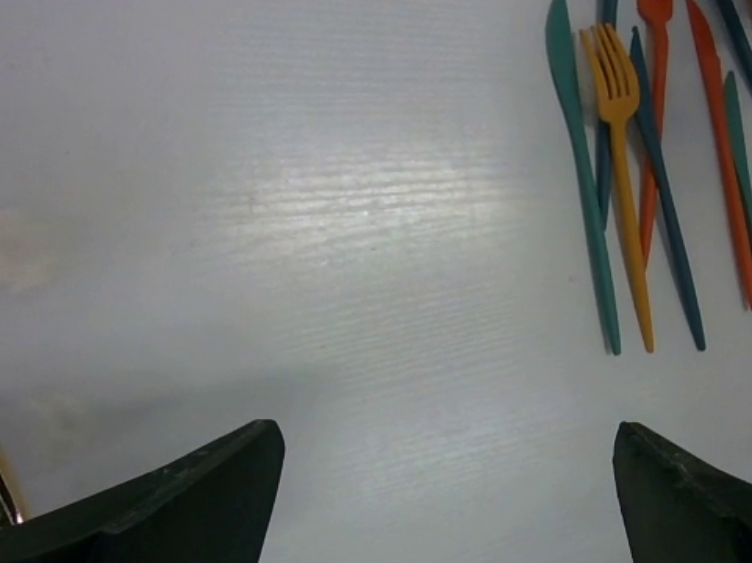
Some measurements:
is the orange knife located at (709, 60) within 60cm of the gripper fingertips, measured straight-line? yes
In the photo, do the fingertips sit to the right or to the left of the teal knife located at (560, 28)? left
